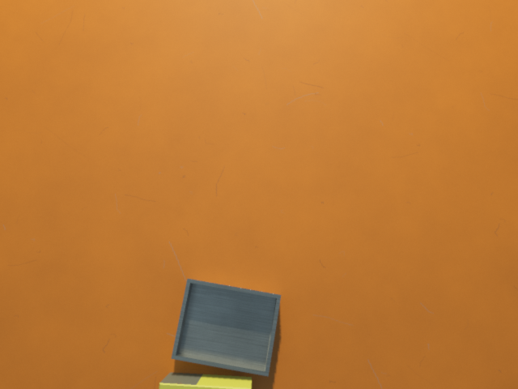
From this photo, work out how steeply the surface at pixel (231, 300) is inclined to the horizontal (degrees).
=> 0
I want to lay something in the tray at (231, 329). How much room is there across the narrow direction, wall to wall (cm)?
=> 5.0
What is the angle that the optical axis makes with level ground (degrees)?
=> 78
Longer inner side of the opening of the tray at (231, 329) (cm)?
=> 6.2
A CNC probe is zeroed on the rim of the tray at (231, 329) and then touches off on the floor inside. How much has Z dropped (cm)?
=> 1.3
